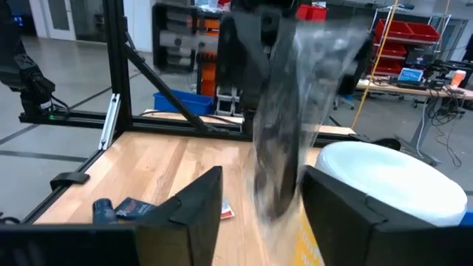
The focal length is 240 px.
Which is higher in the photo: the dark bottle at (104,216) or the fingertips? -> the fingertips
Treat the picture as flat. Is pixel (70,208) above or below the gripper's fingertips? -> below
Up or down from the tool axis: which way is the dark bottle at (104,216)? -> down
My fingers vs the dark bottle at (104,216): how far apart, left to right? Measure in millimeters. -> 212 millimeters to the left
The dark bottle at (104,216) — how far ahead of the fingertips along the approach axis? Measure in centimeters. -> roughly 19.6 centimeters
